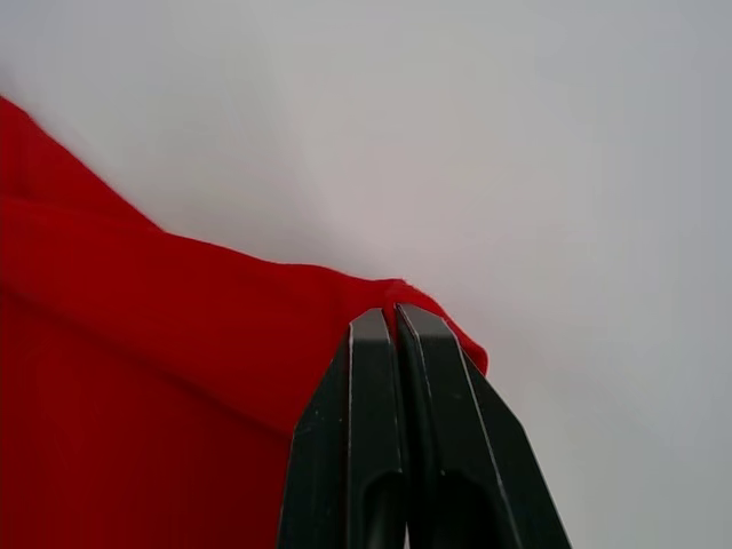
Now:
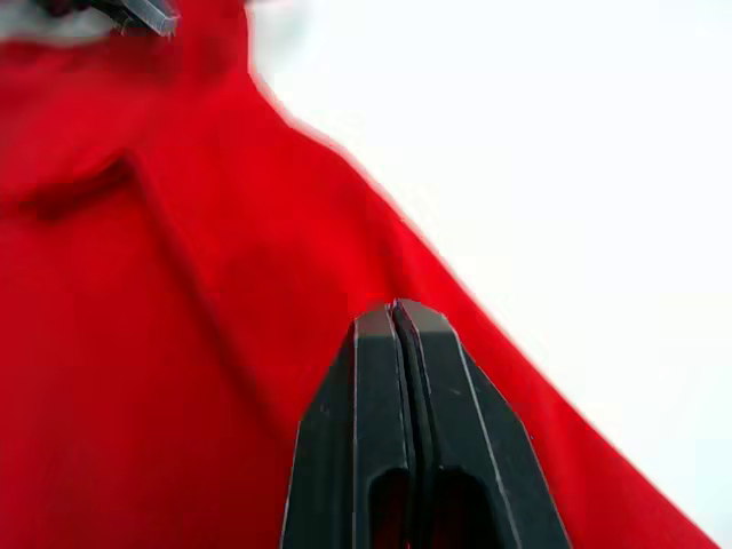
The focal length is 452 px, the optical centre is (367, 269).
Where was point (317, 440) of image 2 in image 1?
on the gripper
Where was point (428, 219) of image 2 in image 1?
[91, 117]
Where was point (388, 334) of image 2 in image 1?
on the gripper
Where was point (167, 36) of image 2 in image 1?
out of view
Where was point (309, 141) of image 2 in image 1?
out of view
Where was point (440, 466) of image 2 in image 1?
on the gripper
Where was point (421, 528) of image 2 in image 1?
on the gripper
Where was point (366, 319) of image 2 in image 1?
on the gripper
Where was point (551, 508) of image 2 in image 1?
on the gripper
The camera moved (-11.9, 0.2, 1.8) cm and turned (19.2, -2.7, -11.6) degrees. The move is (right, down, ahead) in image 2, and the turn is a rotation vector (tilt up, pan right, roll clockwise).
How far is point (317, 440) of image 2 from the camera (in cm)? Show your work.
Same point in image 1: it moves with the camera, so can't triangulate
Estimated depth ≈ 6.0 cm
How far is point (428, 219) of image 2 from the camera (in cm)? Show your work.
Same point in image 1: (91, 117)
Lens distortion: small
Corrected for the turn = (91, 117) rotated by (-19.2, 2.7, 11.6) degrees = (155, 230)
Shift in x = 155 − 428 = -273 px
Pixels from centre = 155 − 367 = -212 px
Depth = (focal length × move right − pixels from centre × move ahead) ÷ shift = (452 × (-11.9) − (-212) × 1.8) ÷ (-273) = (-5378.8 − (-381.6)) ÷ (-273) = -4997.2 ÷ (-273) = 18.3 cm
